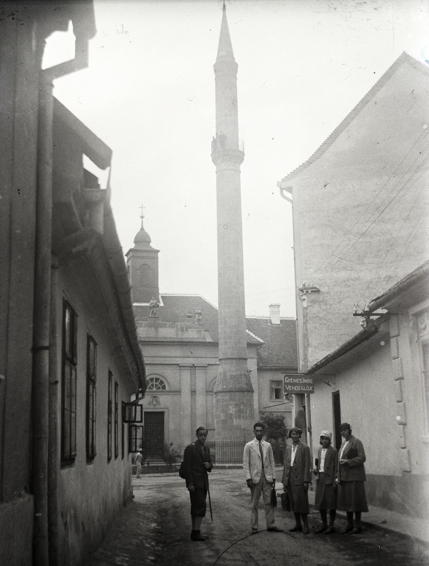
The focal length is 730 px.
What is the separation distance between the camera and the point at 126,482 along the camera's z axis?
17361mm

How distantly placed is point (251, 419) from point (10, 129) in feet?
128

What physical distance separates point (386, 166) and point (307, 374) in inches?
289

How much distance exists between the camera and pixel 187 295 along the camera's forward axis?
190 ft

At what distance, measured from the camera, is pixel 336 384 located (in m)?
18.7

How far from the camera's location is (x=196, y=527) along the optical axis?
34.7ft

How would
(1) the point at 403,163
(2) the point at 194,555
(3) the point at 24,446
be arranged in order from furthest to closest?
(1) the point at 403,163 > (2) the point at 194,555 > (3) the point at 24,446

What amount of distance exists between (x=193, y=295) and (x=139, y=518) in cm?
4366

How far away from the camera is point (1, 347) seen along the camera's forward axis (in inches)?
213

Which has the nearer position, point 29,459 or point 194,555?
point 29,459

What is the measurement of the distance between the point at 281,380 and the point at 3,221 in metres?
47.1

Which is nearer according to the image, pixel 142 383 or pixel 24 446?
pixel 24 446

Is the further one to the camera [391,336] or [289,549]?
[391,336]

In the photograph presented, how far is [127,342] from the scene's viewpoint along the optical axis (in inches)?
491

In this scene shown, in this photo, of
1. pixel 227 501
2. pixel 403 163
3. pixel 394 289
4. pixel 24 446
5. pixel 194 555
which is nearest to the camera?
pixel 24 446

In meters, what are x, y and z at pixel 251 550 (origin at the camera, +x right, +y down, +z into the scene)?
(0.47, 3.38, 9.15)

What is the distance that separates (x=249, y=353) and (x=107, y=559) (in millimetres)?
42083

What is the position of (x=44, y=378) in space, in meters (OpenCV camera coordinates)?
(-1.36, 0.76, 5.77)

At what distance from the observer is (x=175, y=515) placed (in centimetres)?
1493

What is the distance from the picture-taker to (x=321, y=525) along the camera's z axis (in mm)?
11641

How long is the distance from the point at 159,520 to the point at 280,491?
7106 millimetres

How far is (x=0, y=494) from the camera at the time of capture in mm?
5059

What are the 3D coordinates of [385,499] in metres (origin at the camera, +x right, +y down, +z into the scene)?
(3.25, 4.11, 13.73)
